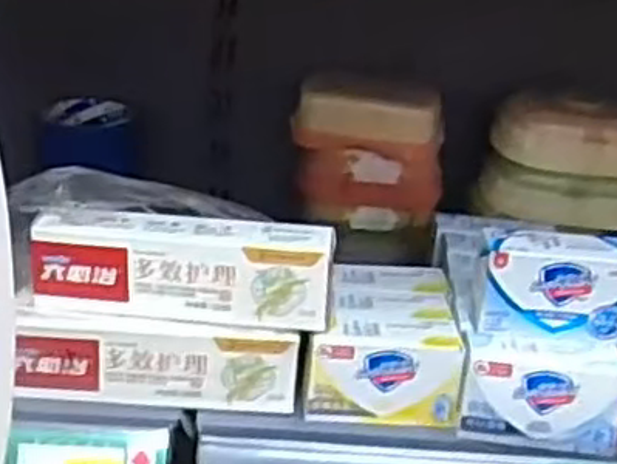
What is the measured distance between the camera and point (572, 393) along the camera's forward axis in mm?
646

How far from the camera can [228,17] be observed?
89.7 cm

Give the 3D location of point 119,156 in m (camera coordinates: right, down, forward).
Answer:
(-0.180, -0.071, 0.929)

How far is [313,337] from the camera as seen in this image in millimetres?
645

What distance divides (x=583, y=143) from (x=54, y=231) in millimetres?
451

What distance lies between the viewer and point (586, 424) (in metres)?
0.652

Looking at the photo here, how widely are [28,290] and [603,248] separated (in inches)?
14.84

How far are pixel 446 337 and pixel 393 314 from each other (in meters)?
0.046

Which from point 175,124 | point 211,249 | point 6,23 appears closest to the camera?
point 211,249

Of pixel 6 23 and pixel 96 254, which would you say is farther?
pixel 6 23

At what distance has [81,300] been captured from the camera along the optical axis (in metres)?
0.645

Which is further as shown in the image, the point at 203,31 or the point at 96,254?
the point at 203,31

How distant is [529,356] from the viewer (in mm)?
648

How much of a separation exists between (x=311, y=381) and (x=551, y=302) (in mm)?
163

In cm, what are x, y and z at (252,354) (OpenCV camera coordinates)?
(-3.6, 7.9, 64.7)

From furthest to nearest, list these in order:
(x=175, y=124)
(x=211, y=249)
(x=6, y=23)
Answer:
(x=175, y=124) → (x=6, y=23) → (x=211, y=249)

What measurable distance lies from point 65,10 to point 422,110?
32.6 cm

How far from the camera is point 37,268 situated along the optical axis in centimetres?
63.6

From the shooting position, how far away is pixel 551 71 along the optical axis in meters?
0.986

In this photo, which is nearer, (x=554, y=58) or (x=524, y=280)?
(x=524, y=280)

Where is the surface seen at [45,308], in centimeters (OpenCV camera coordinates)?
(-17.4, 5.1, 64.9)

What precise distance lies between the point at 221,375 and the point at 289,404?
50 millimetres

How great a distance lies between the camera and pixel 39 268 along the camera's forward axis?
2.088 feet
